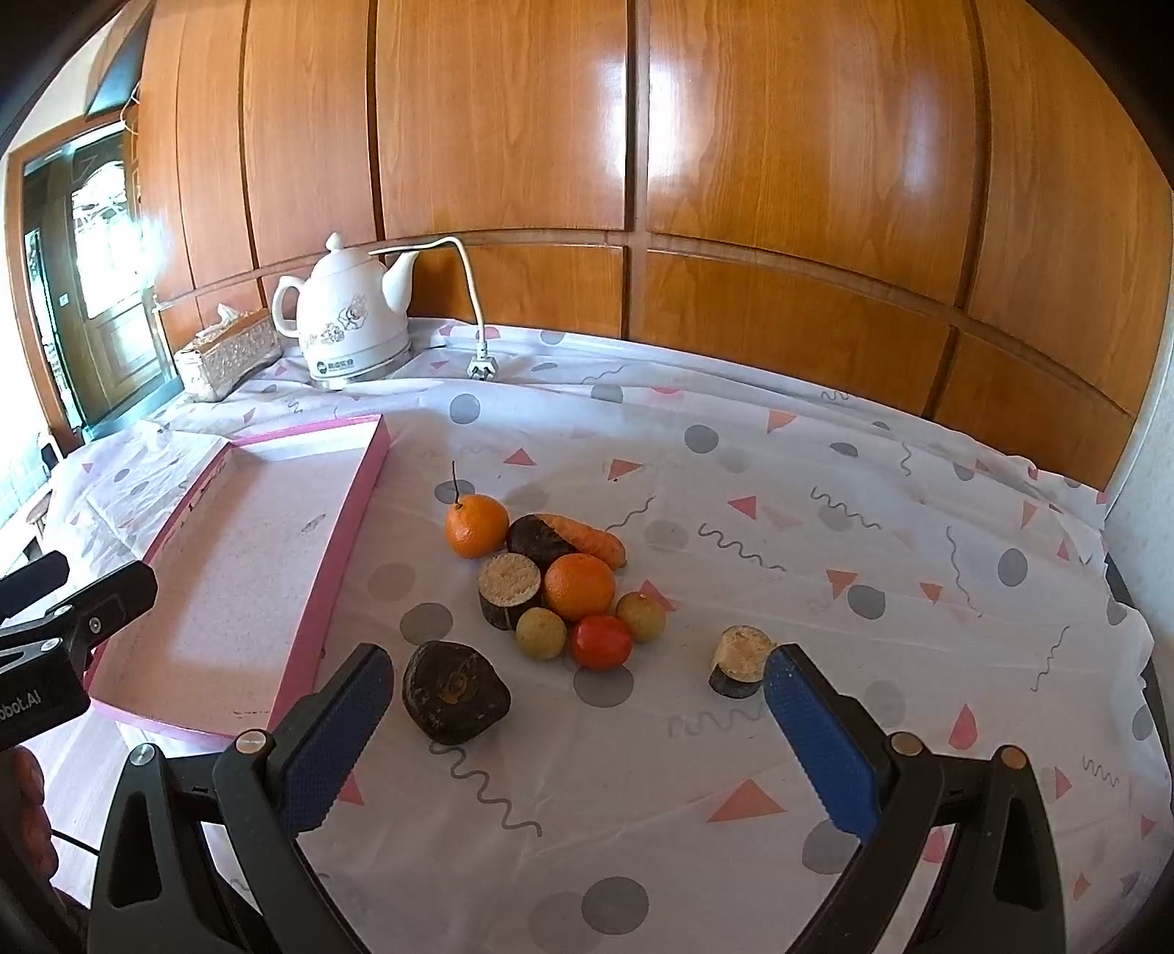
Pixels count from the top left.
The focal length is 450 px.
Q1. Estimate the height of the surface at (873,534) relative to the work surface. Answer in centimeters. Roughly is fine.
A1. 0 centimetres

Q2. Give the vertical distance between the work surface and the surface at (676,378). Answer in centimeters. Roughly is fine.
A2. 2 centimetres

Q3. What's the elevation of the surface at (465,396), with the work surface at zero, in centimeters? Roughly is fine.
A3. 2 centimetres

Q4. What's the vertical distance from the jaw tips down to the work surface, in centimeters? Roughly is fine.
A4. 9 centimetres

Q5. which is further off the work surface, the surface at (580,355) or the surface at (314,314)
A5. the surface at (314,314)

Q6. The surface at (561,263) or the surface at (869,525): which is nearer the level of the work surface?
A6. the surface at (869,525)

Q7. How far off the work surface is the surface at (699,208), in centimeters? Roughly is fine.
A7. 20 centimetres

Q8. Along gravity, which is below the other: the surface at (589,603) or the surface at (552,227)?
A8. the surface at (589,603)

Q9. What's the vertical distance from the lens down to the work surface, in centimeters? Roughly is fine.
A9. 21 centimetres

